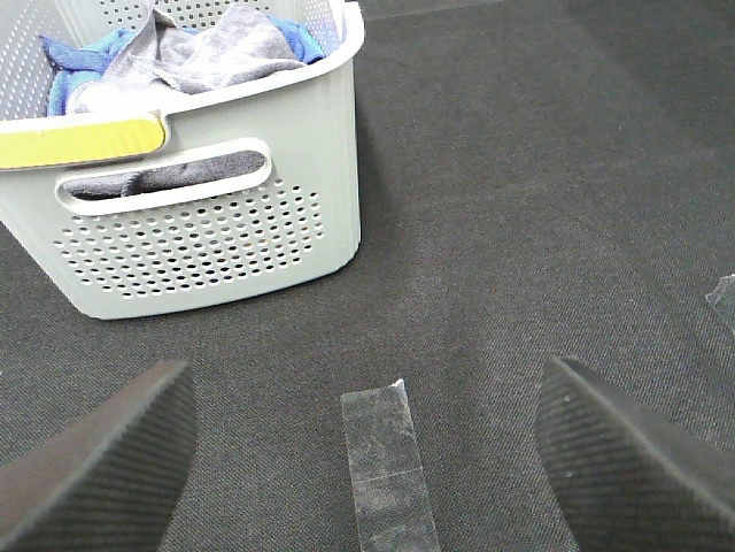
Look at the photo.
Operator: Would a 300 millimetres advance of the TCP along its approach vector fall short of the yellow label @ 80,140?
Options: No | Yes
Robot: No
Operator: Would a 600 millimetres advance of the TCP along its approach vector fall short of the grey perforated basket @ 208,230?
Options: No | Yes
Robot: No
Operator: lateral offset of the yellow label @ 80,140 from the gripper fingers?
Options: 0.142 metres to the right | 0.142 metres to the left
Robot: 0.142 metres to the left
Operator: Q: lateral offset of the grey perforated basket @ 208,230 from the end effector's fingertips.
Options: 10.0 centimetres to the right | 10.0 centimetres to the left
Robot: 10.0 centimetres to the left
